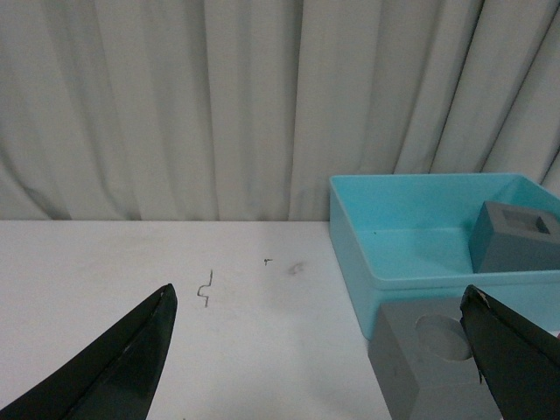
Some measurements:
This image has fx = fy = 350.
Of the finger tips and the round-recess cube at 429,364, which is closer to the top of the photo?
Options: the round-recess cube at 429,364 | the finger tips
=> the finger tips
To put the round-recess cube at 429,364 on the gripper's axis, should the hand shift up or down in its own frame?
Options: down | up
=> down
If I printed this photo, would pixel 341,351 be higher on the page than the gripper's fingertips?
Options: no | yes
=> no
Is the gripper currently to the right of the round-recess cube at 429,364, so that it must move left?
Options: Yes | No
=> No
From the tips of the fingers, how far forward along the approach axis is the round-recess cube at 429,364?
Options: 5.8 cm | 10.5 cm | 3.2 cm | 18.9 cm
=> 10.5 cm
